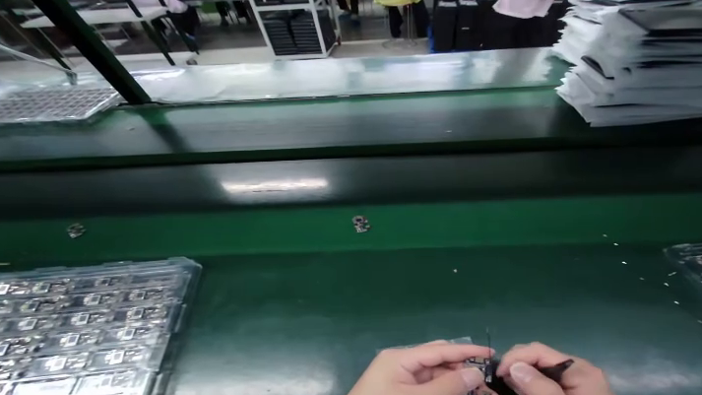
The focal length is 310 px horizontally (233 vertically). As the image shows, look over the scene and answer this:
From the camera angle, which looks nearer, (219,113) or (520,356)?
(520,356)

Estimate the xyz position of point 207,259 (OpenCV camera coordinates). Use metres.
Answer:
(-0.205, 0.121, 0.471)

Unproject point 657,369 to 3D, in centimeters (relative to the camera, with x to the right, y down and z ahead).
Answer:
(31.2, 23.0, 24.3)

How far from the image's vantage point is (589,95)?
0.643 meters

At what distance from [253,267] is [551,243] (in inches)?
16.69

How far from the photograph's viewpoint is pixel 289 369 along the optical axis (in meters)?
0.309

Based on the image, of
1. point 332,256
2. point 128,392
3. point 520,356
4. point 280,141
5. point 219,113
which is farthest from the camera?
point 219,113

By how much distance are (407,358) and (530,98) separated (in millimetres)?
861

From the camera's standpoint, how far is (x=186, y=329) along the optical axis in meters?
0.372

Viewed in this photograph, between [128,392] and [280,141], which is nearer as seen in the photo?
[128,392]

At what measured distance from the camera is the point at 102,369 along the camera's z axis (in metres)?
0.334

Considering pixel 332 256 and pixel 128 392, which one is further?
pixel 332 256

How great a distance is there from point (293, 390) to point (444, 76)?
3.165m

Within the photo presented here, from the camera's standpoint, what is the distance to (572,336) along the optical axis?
289mm

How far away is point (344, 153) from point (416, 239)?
0.340 metres

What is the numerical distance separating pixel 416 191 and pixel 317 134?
1.025ft

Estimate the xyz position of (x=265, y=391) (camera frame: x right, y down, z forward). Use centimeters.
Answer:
(-9.0, 26.2, 29.3)

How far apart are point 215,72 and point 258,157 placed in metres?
0.653

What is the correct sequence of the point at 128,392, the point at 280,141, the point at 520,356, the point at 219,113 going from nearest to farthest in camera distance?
the point at 520,356 < the point at 128,392 < the point at 280,141 < the point at 219,113

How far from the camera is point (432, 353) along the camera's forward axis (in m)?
0.215

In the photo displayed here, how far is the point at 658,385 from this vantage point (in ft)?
0.756

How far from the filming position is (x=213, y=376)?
32.0 cm

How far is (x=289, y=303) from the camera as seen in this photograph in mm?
383
